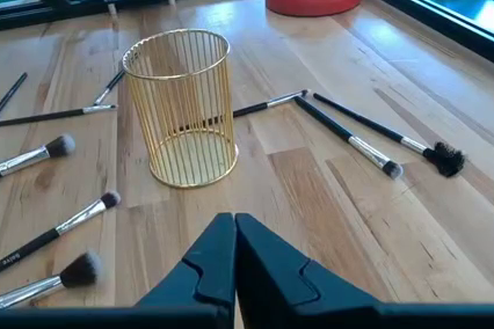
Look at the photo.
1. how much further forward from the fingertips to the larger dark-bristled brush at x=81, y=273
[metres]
0.111 m
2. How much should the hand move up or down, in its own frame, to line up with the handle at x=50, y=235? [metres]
Down 0.094 m
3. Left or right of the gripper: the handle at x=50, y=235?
Left
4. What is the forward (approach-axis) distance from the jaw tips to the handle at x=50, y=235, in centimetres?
15.0 cm
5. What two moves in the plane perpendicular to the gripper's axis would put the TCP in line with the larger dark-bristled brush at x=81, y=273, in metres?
Left 0.090 m, down 0.099 m
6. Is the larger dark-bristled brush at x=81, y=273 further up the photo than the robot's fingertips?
No
